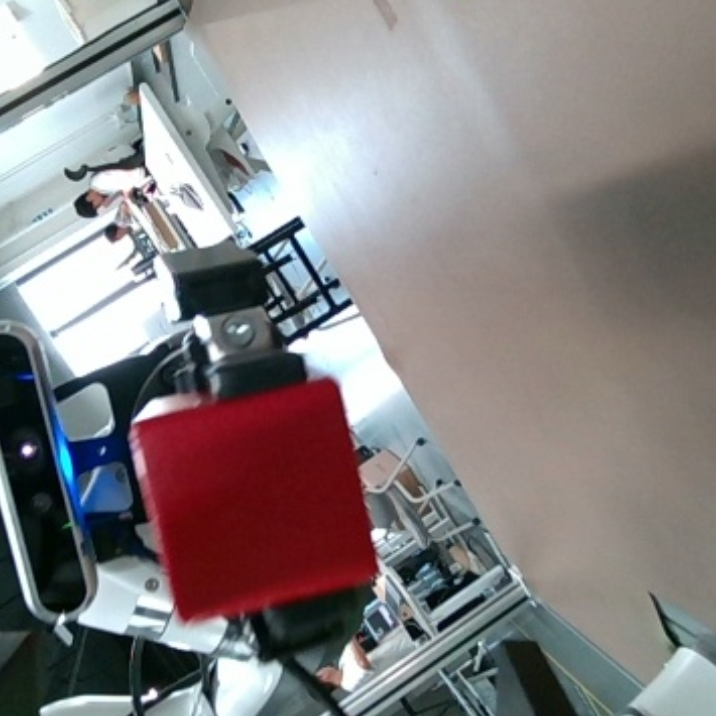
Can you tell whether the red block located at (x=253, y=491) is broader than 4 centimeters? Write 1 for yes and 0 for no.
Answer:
1
